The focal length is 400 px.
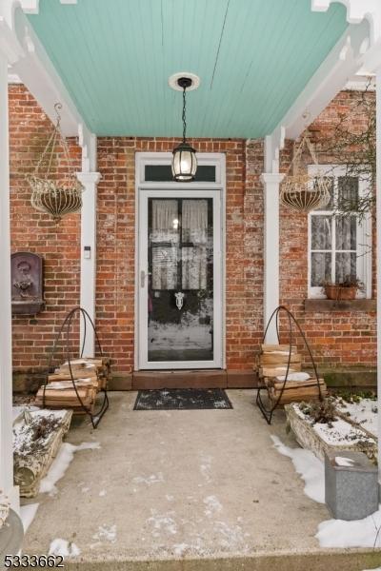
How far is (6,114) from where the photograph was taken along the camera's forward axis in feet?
7.53

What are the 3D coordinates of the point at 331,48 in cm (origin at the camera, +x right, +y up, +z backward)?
(109, 184, -312)

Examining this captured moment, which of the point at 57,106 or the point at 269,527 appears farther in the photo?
the point at 57,106

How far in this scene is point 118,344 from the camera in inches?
200

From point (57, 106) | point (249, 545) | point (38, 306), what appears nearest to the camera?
point (249, 545)

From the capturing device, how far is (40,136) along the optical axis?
15.9 feet

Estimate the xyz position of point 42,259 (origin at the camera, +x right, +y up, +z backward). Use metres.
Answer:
(-1.79, 0.32, -4.89)

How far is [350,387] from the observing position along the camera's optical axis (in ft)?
16.7

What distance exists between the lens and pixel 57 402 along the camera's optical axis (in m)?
3.54

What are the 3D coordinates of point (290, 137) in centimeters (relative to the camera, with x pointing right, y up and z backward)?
(123, 183, -500)

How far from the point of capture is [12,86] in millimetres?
4816

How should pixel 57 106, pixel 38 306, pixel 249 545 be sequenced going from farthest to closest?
1. pixel 38 306
2. pixel 57 106
3. pixel 249 545

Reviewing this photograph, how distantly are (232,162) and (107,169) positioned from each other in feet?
5.22

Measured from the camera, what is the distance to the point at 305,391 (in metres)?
3.76

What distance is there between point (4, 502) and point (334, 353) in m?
4.25

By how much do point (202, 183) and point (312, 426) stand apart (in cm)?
327

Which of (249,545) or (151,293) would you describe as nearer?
(249,545)

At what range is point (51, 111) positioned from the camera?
3988 millimetres

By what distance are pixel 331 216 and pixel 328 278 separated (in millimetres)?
864

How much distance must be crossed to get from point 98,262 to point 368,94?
3.97 metres

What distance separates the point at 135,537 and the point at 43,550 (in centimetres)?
47

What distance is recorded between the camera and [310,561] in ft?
6.68

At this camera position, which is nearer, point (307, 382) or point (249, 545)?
point (249, 545)
